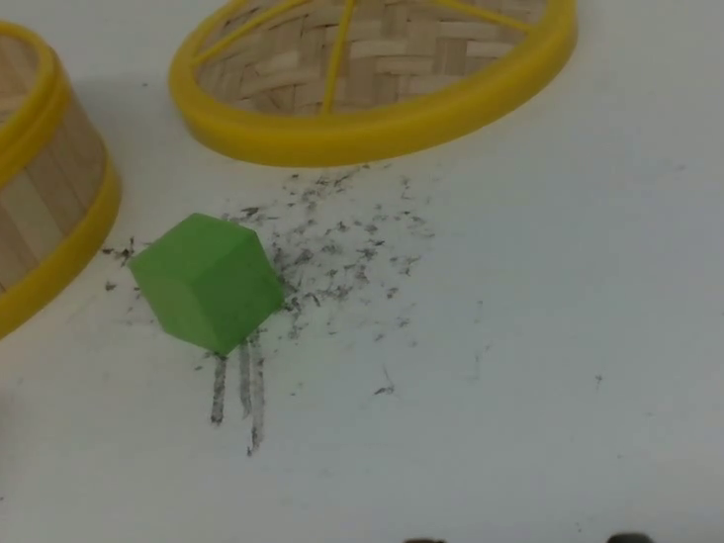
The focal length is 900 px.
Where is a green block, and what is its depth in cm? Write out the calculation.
Position in the image: (205, 275)
Edge pixels: (170, 229), (250, 334)
Span in pixels = sqrt((250 - 170)^2 + (334 - 229)^2) = 132 px
Physical span ≈ 4.7 cm
Distance = focal length * physical span / span in pixels = 900 * 4.7 / 132 = 32.0 cm
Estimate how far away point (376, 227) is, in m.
0.375
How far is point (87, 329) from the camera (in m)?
0.355
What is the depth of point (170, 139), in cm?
46.2
